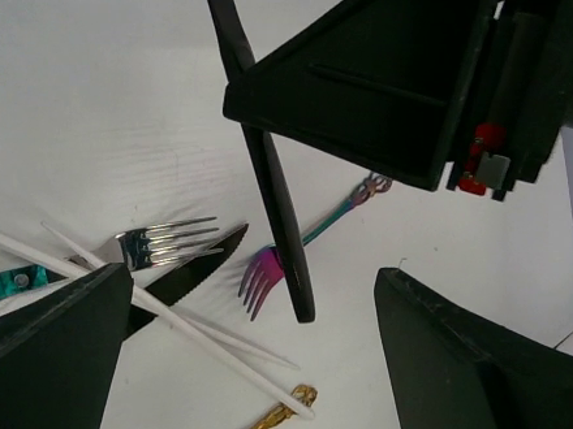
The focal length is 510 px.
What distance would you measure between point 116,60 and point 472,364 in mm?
270

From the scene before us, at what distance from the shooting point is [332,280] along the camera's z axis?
391 mm

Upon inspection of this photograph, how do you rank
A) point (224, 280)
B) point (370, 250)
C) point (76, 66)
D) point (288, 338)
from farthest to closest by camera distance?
1. point (370, 250)
2. point (288, 338)
3. point (224, 280)
4. point (76, 66)

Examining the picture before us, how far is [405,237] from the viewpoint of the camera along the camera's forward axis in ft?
1.482

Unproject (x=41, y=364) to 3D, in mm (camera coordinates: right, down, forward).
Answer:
(-45, 28, 91)

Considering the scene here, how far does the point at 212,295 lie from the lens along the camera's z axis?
1.057 ft

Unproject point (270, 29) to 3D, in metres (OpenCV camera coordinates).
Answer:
(-0.012, -0.133, 0.364)

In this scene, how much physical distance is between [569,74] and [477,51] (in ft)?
0.071

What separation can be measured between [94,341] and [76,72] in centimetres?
20.3

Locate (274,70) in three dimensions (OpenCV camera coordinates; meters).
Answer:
(-0.004, -0.047, 0.165)

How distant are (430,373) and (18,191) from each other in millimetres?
228

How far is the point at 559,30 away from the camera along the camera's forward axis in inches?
4.58

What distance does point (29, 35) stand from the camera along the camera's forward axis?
0.854 ft

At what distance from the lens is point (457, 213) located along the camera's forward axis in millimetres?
506

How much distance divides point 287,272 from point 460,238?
35.3 cm

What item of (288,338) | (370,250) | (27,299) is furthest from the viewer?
(370,250)

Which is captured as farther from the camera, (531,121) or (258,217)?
(258,217)

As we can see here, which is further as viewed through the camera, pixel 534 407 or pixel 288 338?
pixel 288 338

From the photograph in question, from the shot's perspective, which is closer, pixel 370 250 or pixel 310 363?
pixel 310 363

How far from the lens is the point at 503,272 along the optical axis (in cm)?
55.9

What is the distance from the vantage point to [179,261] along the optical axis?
30.7 cm

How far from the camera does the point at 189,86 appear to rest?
0.320m
